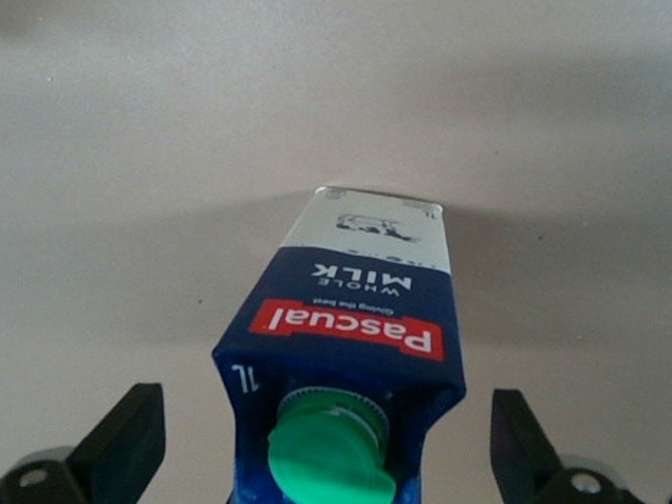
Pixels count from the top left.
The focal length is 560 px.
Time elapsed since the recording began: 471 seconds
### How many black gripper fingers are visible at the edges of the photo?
Two gripper fingers

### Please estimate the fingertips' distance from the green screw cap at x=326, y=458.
approximately 0.019 meters

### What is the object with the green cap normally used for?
It is normally used for storing and pouring milk.

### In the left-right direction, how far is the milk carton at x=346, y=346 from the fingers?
right 0.006 meters

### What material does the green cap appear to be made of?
The green cap appears to be made of plastic.

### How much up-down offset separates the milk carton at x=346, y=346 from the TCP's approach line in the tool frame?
up 0.023 meters

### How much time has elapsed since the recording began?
A total of 471 seconds has elapsed since the recording began.

